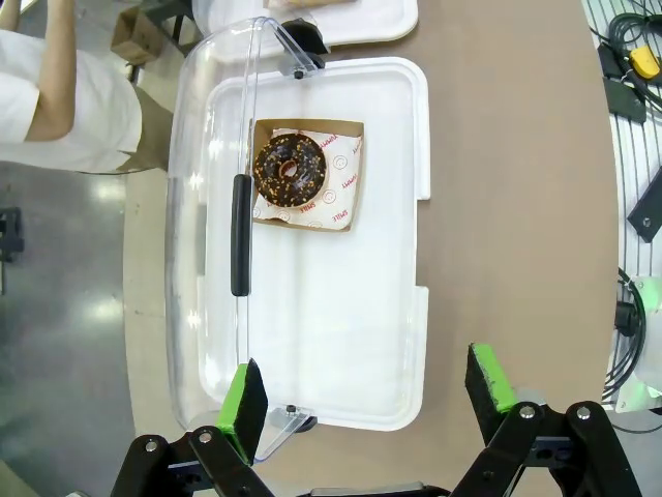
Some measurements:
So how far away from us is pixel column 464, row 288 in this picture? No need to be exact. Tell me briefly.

Depth: 0.42 m.

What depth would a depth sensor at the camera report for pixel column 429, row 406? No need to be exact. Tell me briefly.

Maybe 0.43 m.

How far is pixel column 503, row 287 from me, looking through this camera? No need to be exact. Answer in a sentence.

Pixel column 503, row 287 sits about 0.41 m away.

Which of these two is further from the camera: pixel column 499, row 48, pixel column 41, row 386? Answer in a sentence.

Pixel column 41, row 386 is farther.

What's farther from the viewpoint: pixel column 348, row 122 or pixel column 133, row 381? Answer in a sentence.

Pixel column 133, row 381 is deeper.

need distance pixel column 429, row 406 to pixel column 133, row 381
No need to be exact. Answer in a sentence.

It comes to 1.68 m.

